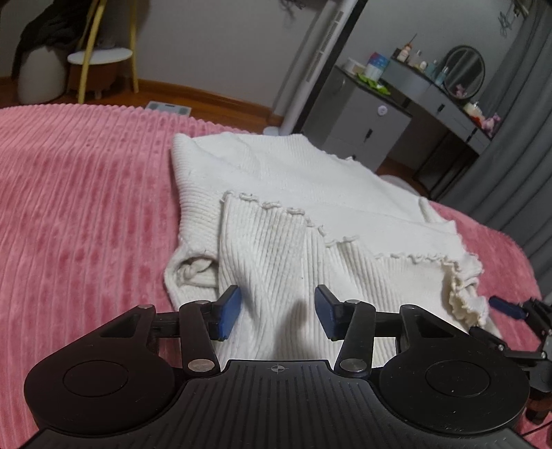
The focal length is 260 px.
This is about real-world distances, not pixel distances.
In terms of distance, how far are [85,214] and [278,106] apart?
5.245 feet

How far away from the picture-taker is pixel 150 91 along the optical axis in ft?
4.460

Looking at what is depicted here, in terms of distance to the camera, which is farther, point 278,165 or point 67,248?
point 278,165

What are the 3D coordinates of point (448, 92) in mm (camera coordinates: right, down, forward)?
(1249, -977, 1356)

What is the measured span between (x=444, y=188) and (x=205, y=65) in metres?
1.961

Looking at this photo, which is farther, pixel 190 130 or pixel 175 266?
pixel 190 130

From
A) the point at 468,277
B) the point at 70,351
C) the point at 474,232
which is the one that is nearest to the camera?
the point at 70,351

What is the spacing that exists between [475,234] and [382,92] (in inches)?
41.96

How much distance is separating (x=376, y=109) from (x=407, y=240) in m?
1.140

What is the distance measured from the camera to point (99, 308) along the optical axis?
0.134 meters

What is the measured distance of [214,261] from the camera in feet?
0.566

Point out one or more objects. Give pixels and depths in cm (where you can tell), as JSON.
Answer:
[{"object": "pink corduroy-textured bedspread", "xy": [79, 192], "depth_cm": 17.7}, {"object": "round mirror", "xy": [463, 71]}, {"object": "grey dresser", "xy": [362, 127], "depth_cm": 124.3}]

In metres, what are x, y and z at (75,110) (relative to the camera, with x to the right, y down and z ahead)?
(-0.258, -0.152, 0.233)

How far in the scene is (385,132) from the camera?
126.4cm

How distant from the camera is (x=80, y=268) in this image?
0.470ft

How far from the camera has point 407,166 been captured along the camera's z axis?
1.994 m

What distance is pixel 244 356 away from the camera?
0.429 ft

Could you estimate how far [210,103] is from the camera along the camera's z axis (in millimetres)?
1501
